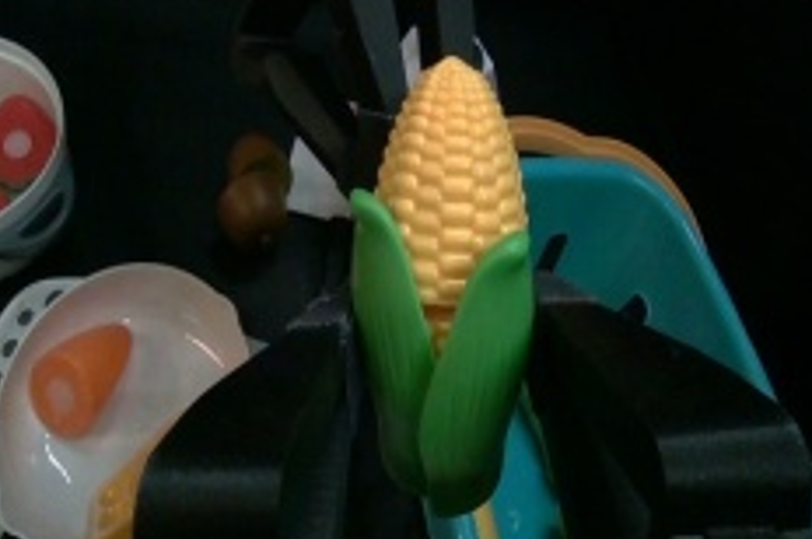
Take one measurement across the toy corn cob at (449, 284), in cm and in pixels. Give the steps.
Real size ≈ 3.4 cm
Endpoints: (354, 288), (529, 282)
Apparent size = √((529 - 354)² + (288 - 282)²) = 175 px
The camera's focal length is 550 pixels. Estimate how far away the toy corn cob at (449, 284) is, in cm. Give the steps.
Depth = focal length × real size / apparent size = 550 × 3.4 / 175 = 10.7 cm
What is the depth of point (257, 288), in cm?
37.8
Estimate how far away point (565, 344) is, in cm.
10.4
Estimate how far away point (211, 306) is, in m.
0.316
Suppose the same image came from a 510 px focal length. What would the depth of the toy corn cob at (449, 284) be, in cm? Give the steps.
Depth = focal length × real size / apparent size = 510 × 3.4 / 175 = 9.9 cm
